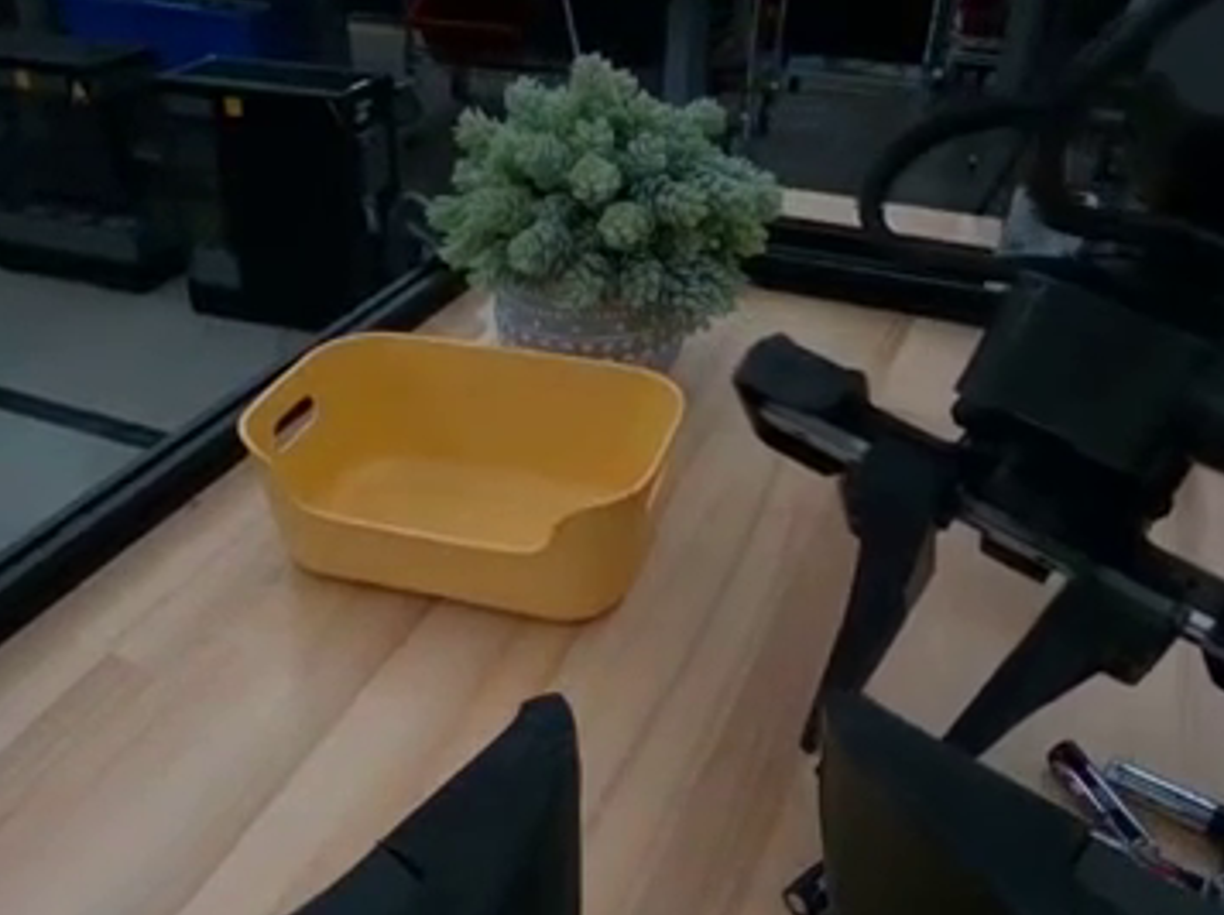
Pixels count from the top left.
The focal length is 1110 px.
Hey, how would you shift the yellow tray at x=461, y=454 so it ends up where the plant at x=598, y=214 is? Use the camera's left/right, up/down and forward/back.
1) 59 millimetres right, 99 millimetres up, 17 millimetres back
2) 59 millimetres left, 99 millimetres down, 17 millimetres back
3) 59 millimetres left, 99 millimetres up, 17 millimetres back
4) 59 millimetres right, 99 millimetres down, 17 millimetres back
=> 1) 59 millimetres right, 99 millimetres up, 17 millimetres back
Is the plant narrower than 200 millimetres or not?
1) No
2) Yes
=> 2) Yes
